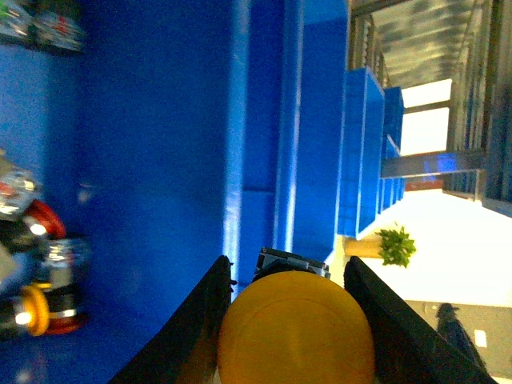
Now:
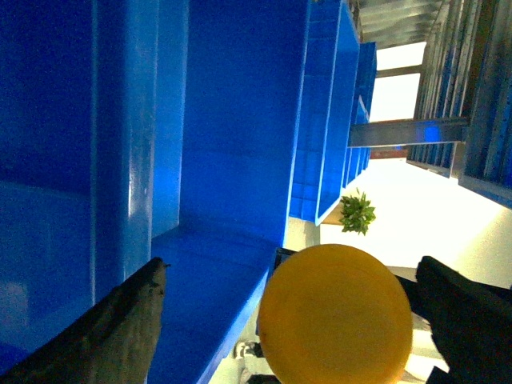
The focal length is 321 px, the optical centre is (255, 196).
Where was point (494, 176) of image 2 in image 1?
[509, 196]
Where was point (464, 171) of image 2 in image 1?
[485, 194]
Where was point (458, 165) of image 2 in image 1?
[480, 189]
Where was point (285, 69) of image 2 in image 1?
[330, 126]
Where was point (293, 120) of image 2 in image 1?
[337, 159]
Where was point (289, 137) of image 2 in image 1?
[335, 170]
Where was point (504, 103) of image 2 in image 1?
out of view
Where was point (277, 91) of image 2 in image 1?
[325, 140]
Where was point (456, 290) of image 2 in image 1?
on the gripper
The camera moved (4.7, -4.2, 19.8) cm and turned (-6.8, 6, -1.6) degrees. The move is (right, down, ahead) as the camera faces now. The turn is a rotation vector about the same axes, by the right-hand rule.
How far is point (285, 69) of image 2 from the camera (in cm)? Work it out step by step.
Match in image 1: (330, 126)
Lens distortion: small
With the camera's turn undone = (330, 126) rotated by (6.8, -6, 1.6) degrees = (300, 88)
Disparity in y = 88 - 69 = 19 px
Pixels from centre = 88 - 196 = -108 px
Depth = (focal length × move down - pixels from centre × move ahead) / disparity = (321 × (-4.2) - (-108) × 19.8) / 19 = (-1348.2 - (-2138.4)) / 19 = 790.2 / 19 = 41.6 cm
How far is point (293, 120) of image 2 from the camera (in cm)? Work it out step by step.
Match in image 1: (337, 159)
Lens distortion: small
With the camera's turn undone = (337, 159) rotated by (6.8, -6, 1.6) degrees = (305, 123)
Disparity in x = 305 - 293 = 12 px
Pixels from centre = 305 - 255 = 50 px
Depth = (focal length × move right - pixels from centre × move ahead) / disparity = (321 × 4.7 - 50 × 19.8) / 12 = (1508.7 - 990) / 12 = 518.7 / 12 = 43.2 cm
